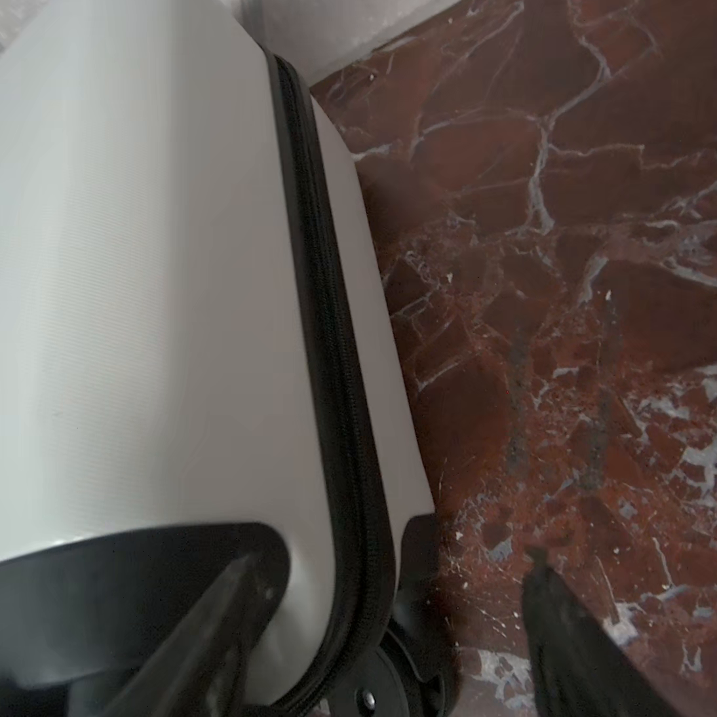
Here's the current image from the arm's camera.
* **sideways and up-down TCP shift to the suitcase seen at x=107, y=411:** 0.085 meters left, 0.002 meters up.
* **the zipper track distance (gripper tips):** 0.096 meters.
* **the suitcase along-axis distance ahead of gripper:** 0.054 meters.
